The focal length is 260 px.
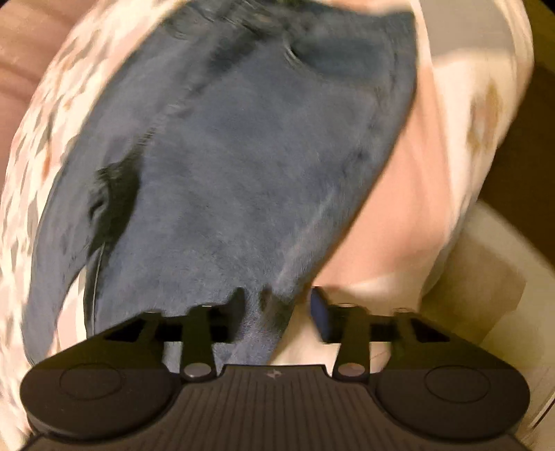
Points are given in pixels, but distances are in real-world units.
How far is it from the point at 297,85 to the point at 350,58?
0.054 meters

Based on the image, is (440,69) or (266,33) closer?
(440,69)

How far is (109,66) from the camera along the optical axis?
1.232 feet

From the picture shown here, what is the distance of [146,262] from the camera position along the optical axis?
0.234m

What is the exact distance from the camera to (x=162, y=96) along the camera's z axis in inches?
10.15

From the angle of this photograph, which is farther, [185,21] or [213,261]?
[185,21]

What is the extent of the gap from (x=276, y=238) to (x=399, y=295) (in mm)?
98

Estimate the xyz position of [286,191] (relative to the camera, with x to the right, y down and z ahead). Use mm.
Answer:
(9, -30, 186)

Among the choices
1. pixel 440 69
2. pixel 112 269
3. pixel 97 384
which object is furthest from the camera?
pixel 112 269

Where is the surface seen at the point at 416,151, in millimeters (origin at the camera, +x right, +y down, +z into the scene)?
(106, -61, 165)

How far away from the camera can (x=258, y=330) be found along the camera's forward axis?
182 millimetres

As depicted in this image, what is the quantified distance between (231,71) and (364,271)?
8.74 inches

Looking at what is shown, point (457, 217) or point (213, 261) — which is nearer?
point (457, 217)

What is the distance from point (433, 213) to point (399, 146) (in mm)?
55

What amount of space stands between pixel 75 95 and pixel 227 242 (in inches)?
24.95

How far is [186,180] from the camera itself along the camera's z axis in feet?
0.728

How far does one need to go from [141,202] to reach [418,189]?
254 millimetres

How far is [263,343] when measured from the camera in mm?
181

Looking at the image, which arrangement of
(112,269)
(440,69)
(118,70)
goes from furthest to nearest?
1. (118,70)
2. (112,269)
3. (440,69)

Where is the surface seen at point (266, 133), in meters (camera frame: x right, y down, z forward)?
(-0.006, -0.081, 0.198)

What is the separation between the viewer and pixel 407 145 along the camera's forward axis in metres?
0.167

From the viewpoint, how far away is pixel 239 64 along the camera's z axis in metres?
0.220

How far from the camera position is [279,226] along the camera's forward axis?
0.185 metres
